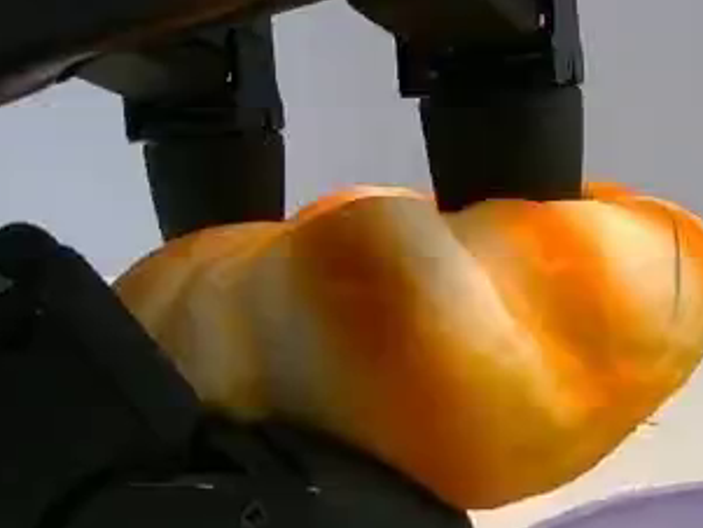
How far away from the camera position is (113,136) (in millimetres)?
455

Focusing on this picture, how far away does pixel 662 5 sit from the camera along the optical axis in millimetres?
382

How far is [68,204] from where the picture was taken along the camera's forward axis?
1.559 ft

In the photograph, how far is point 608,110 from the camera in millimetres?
405

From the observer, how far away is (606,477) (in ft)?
0.968

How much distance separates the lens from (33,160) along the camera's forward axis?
1.534 feet

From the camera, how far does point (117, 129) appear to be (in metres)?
0.454

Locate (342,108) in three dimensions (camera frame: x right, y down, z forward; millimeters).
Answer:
(-4, -73, 426)

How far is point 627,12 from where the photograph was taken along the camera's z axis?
1.264 ft

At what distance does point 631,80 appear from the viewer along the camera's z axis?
39.8 cm
